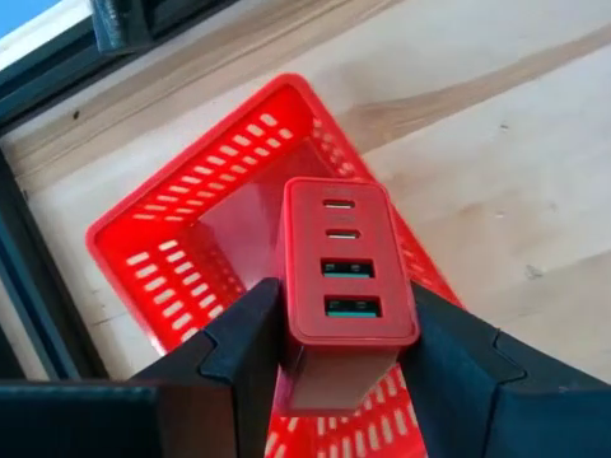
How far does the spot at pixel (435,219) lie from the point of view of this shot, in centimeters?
The spot at pixel (435,219) sits about 20.4 cm away.
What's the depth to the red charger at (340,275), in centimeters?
That's 8.9 cm.
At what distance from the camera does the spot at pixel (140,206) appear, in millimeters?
Its depth is about 171 mm.
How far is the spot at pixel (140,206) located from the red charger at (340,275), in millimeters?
That's roughly 114 mm.
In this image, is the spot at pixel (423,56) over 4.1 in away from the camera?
yes
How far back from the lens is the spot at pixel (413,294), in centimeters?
9.2 cm, roughly.
